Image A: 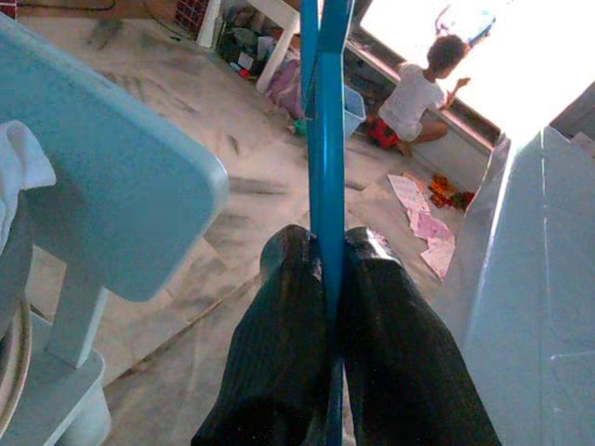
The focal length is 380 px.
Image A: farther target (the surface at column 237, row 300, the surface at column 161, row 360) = surface at column 237, row 300
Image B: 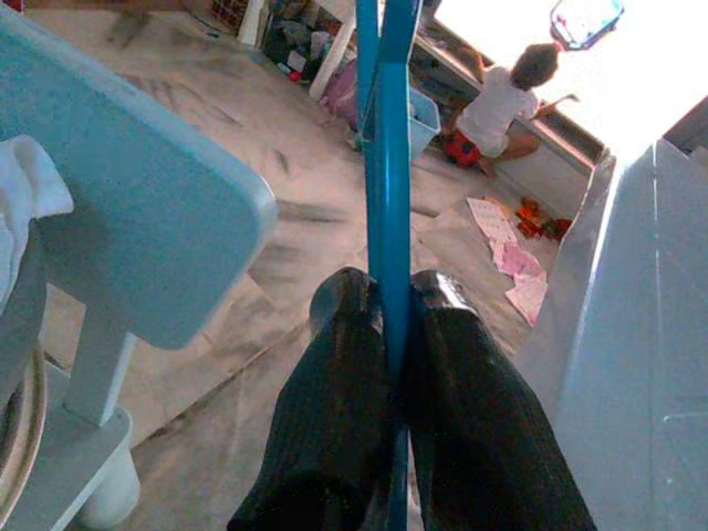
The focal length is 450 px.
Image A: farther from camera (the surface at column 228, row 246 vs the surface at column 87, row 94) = surface at column 228, row 246
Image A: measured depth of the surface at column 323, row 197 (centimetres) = 8.3
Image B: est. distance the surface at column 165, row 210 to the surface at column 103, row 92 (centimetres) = 8.5
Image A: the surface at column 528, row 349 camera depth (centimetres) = 17.0
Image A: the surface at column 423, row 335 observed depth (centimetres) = 6.2
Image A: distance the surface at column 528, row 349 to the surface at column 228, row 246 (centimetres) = 97.1
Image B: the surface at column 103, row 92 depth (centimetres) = 29.2
